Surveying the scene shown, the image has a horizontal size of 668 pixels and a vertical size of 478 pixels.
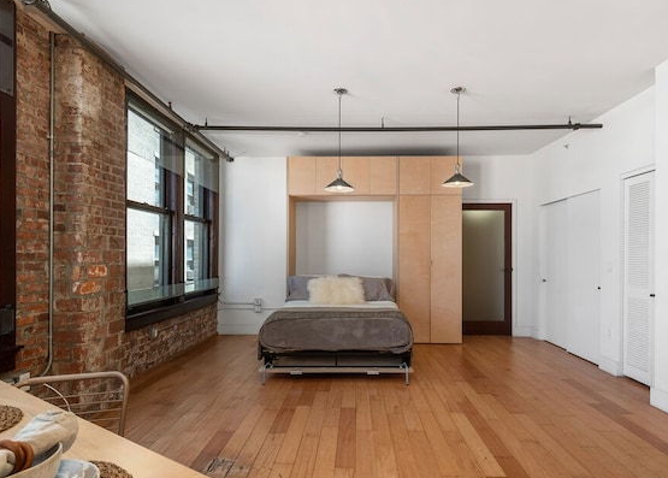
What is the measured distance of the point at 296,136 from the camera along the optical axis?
5461mm

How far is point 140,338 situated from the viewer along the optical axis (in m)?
3.95

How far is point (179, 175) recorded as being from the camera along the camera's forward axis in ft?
16.1

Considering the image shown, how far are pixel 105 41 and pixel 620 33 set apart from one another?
380cm

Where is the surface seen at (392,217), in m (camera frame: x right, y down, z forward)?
(0.92, -0.33, 6.43)

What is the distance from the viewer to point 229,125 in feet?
16.8

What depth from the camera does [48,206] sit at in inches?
113

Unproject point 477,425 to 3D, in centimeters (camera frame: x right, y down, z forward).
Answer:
(105, 138, 300)

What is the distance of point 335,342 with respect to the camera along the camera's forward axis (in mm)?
4047

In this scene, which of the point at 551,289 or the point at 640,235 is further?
the point at 551,289

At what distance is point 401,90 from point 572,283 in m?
3.39

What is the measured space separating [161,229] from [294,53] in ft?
8.19

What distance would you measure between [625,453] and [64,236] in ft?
13.4

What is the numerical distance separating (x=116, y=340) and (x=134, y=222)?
1196mm

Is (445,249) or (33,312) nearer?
(33,312)

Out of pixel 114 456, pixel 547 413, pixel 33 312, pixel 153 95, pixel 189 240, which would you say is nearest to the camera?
pixel 114 456

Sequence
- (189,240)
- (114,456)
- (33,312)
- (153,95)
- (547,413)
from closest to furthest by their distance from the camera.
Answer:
1. (114,456)
2. (33,312)
3. (547,413)
4. (153,95)
5. (189,240)

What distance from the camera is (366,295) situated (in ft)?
18.2

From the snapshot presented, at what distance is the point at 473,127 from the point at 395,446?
3.80m

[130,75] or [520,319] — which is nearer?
[130,75]

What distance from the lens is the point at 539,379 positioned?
413 cm

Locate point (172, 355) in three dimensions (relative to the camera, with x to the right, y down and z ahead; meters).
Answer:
(-1.90, 1.38, 4.72)

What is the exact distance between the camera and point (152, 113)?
4.19 meters
